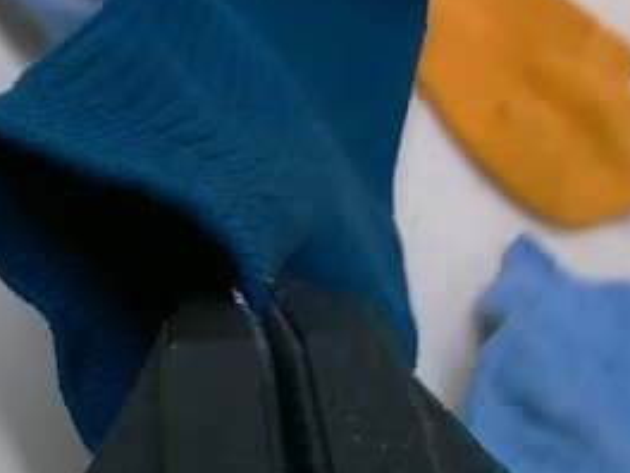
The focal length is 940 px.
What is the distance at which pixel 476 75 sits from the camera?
0.262 metres

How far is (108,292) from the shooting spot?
0.108 m

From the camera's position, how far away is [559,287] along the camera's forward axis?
0.771 feet

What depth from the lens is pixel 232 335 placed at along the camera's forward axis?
77 millimetres

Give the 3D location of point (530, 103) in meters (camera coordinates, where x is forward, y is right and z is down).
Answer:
(0.269, 0.059, -0.037)

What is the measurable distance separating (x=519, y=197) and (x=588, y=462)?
72mm

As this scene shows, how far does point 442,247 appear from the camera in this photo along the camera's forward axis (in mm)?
227

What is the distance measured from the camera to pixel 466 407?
19.9 centimetres

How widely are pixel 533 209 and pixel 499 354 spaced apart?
5.6 cm

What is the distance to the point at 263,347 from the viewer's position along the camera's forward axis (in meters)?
0.078

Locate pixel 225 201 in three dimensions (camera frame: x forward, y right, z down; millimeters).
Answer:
(107, -10, -4)

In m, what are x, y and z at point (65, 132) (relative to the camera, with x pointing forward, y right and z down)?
(0.105, -0.029, -0.012)

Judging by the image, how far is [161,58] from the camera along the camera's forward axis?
134mm

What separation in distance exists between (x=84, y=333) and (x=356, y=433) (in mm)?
50

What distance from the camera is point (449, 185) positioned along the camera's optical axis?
9.47 inches
